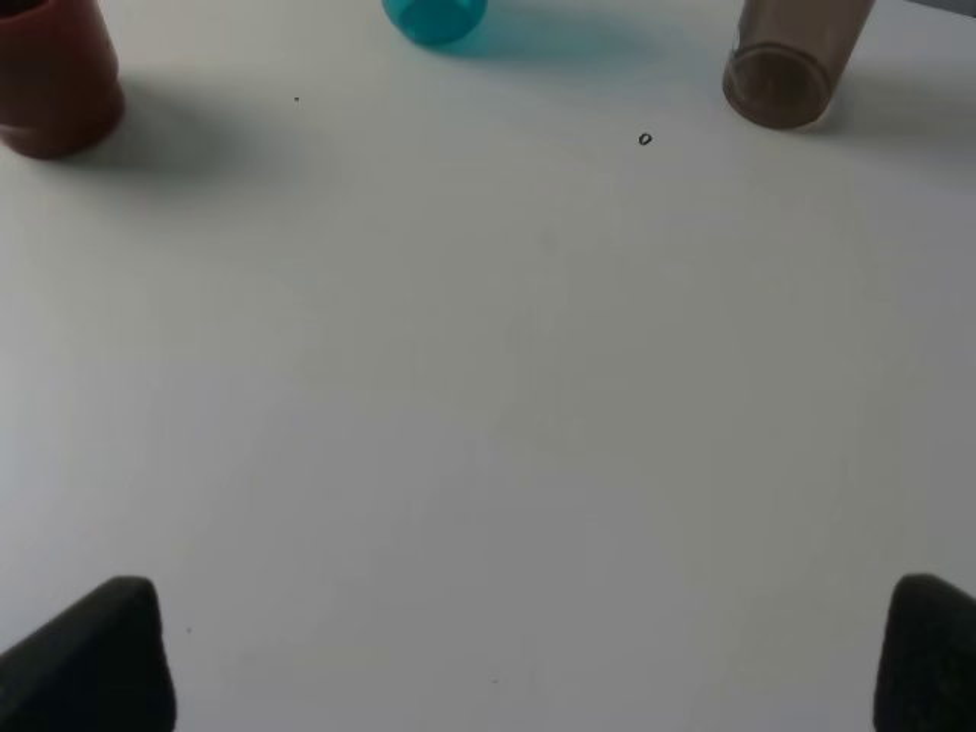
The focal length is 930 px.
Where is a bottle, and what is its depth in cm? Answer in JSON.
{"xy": [795, 44], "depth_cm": 47.8}
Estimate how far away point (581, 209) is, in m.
0.488
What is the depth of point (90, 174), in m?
0.482
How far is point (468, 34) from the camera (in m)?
0.549
